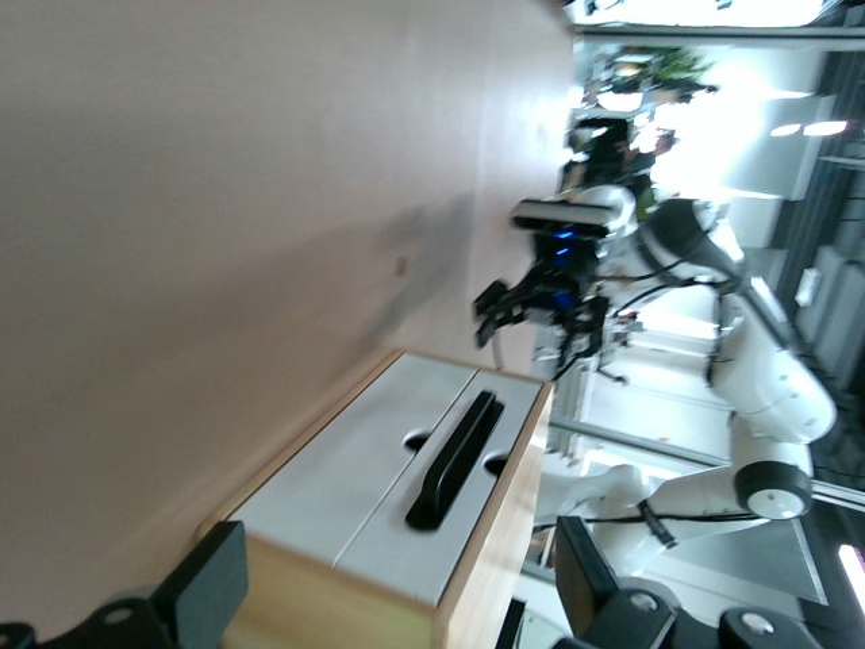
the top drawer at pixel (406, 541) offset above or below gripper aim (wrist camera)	down 12 cm
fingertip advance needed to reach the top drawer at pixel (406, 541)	22 cm
